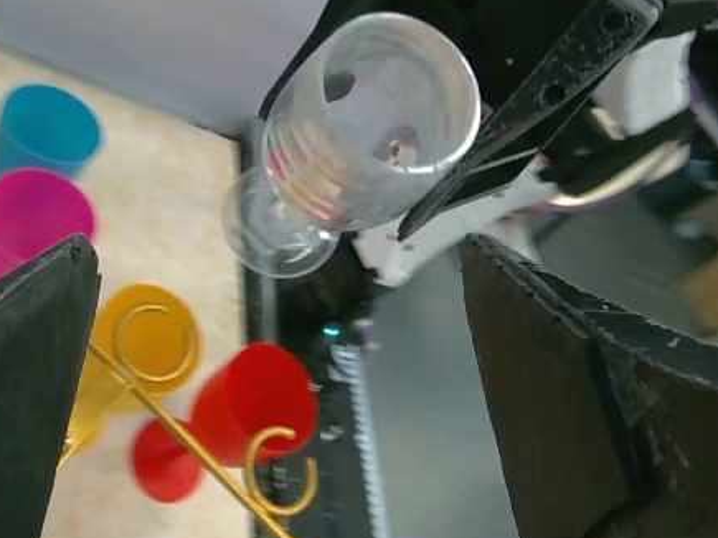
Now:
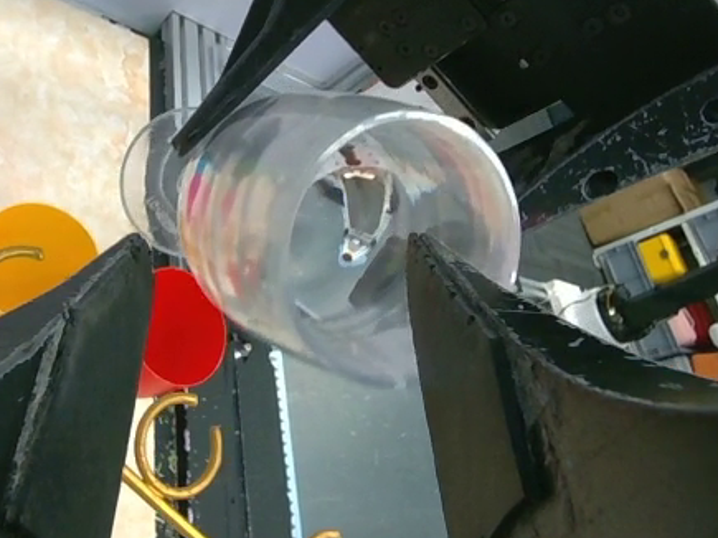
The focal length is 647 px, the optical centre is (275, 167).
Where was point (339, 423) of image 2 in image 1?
[431, 508]
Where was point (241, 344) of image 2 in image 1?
[328, 426]
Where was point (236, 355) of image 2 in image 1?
[324, 437]
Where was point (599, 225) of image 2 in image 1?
[711, 312]
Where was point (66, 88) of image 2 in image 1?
[163, 187]
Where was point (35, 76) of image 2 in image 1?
[136, 178]
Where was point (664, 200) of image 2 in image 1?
out of view
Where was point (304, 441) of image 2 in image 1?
[397, 525]
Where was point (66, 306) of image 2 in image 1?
on the gripper
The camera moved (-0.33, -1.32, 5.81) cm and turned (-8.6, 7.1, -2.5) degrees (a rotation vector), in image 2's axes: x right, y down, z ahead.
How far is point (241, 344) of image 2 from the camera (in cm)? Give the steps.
In image 1: (328, 426)
Lens distortion: small
Without the rotation = (328, 426) rotated by (8.6, -7.1, 2.5) degrees = (238, 319)
Disparity in y = 319 - 344 = -25 px
Pixels from centre = 319 - 167 = 152 px
Depth = (focal length × move down - pixels from centre × move ahead) / disparity = (647 × (-1.32) - 152 × 5.81) / (-25) = (-854.04 - 883.12) / (-25) = -1737.16 / (-25) = 69.5 cm
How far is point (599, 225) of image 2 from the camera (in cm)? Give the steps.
In image 1: (711, 312)
Lens distortion: small
Without the rotation = (711, 312) rotated by (8.6, -7.1, 2.5) degrees = (591, 221)
Disparity in x = 591 - 599 = -8 px, too small to triangulate
Estimated depth ≈ 342.5 cm
